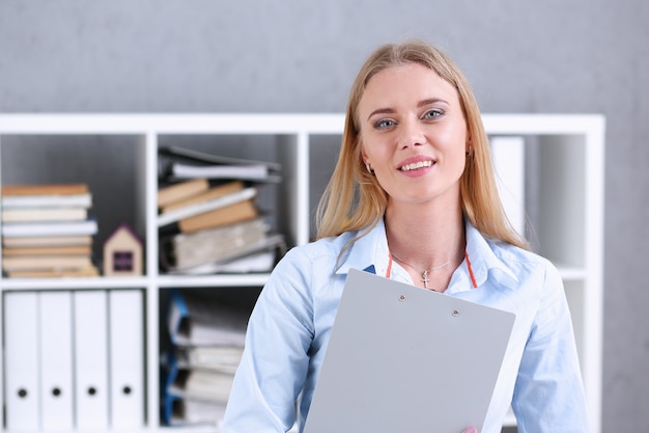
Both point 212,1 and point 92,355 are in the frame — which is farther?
point 212,1

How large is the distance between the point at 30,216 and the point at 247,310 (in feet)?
2.00

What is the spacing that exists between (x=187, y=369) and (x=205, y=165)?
546 mm

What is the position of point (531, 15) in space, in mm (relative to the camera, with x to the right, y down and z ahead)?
(660, -642, 2680)

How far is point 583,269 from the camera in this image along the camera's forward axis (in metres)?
2.27

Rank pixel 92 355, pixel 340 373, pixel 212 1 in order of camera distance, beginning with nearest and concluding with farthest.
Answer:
pixel 340 373 → pixel 92 355 → pixel 212 1

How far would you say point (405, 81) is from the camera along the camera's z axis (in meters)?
1.26

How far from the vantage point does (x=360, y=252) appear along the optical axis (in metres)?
1.31

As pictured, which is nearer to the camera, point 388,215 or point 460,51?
point 388,215

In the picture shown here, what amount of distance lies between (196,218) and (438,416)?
1185 millimetres

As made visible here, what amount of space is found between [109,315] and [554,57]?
159 centimetres

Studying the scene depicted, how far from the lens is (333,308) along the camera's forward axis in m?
1.27

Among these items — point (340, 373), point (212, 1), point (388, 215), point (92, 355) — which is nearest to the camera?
point (340, 373)

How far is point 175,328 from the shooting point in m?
2.17

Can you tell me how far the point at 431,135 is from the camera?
1.25 meters

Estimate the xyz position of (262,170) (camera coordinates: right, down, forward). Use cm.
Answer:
(-16, -12, 216)

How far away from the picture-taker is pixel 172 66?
8.24 ft

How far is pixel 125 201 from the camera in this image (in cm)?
251

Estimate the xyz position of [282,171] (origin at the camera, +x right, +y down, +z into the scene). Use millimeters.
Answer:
(-122, -129, 2439)

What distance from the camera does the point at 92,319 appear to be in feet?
6.96

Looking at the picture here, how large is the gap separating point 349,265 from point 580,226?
1.19m

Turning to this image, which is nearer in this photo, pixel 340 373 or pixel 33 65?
pixel 340 373

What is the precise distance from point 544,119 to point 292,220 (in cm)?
72
